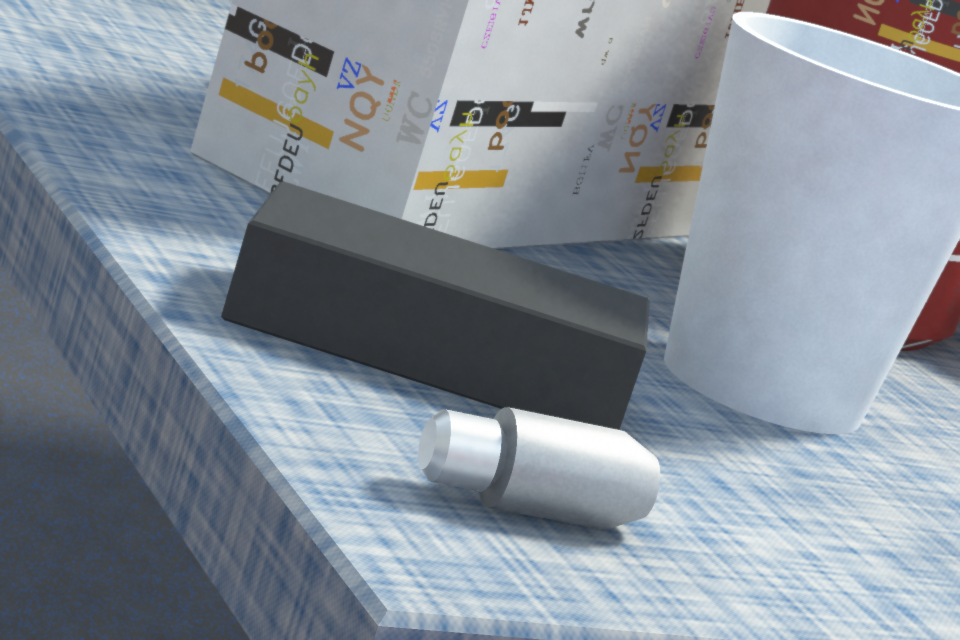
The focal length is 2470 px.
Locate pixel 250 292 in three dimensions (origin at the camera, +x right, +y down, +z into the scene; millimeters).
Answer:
(-48, -6, 515)

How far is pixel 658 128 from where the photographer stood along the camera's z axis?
680 mm

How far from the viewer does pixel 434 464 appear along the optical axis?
451mm

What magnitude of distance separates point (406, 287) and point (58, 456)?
1602 millimetres

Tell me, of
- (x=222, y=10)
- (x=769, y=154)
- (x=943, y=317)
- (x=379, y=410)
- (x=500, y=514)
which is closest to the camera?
(x=500, y=514)

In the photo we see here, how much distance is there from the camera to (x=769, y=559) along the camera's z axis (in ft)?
1.577

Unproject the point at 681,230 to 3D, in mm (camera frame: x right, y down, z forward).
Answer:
(58, -26, 715)

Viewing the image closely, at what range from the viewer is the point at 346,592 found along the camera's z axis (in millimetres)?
412

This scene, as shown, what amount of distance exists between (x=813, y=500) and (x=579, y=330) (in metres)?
0.063

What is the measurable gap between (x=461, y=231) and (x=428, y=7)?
62mm

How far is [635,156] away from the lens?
2.218ft

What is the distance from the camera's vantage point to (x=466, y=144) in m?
0.608

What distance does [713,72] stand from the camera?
0.691 meters

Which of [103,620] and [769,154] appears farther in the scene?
[103,620]

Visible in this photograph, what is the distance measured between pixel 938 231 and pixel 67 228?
197 millimetres

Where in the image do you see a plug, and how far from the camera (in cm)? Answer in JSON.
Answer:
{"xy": [542, 466], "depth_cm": 45.2}

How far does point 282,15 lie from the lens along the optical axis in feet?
2.023

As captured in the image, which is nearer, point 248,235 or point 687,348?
point 248,235
